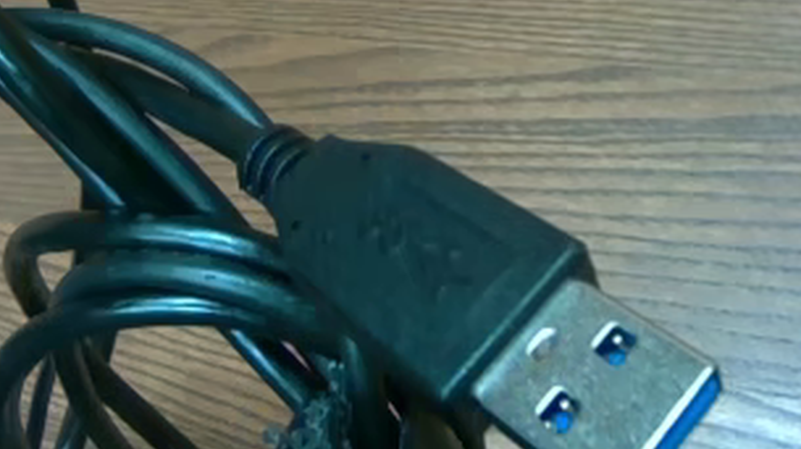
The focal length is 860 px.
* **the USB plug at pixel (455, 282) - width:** 0.022 meters
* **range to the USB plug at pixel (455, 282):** 0.086 meters
